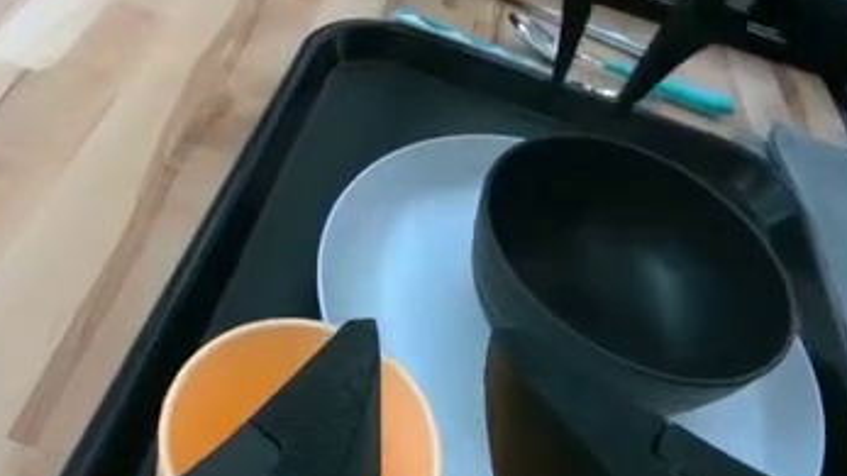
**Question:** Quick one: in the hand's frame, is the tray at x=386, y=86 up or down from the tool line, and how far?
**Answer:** down 4.6 cm

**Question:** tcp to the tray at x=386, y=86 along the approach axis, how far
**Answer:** around 44.4 cm

